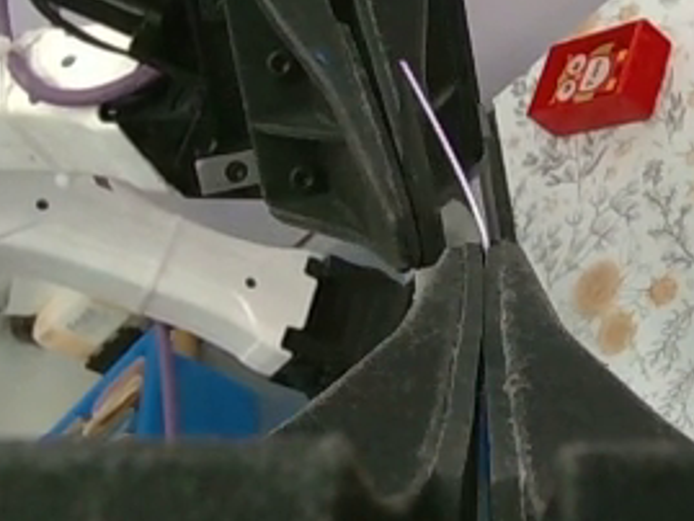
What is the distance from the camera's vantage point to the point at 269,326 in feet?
1.948

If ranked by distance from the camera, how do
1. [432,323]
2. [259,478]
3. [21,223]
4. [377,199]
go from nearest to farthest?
[259,478] → [432,323] → [377,199] → [21,223]

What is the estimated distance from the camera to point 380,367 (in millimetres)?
99

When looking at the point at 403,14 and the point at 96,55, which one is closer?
the point at 403,14

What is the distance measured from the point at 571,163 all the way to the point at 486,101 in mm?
190

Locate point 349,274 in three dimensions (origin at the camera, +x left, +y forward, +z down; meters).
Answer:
(-0.003, 0.623, 0.008)

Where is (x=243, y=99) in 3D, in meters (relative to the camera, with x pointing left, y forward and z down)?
(0.025, 0.252, -0.040)

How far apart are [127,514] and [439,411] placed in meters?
0.055

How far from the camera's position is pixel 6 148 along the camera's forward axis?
475 millimetres

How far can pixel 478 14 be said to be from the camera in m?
0.830

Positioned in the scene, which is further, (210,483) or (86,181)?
(86,181)

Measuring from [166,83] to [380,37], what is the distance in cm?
19.3

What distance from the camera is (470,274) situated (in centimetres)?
13.0

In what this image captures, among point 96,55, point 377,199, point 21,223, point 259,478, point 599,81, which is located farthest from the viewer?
point 599,81

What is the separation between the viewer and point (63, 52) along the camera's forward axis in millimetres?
438

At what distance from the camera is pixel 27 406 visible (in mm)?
2776

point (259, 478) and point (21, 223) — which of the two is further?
point (21, 223)

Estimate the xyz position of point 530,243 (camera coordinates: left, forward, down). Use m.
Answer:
(-0.130, 0.716, -0.012)

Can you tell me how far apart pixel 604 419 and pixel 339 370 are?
1.712ft

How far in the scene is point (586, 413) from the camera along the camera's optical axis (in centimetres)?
8.5

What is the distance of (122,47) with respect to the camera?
413 mm

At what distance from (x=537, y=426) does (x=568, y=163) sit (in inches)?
25.99

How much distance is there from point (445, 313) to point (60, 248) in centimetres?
48.6
